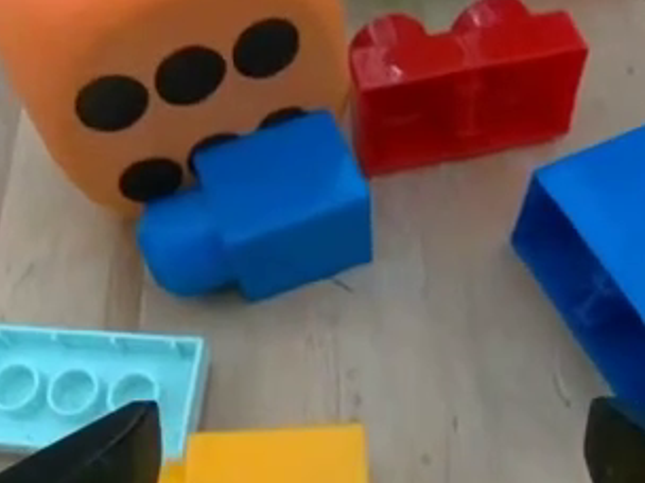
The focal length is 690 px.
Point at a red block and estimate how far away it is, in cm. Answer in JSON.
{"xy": [465, 70], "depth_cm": 18.2}
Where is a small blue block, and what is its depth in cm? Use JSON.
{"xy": [257, 210], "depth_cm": 17.0}
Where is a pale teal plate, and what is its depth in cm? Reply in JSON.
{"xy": [71, 388], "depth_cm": 17.3}
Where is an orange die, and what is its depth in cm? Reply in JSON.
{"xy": [153, 41], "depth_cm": 14.8}
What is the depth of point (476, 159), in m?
0.208
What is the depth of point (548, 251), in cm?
17.9
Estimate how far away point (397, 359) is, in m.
0.181
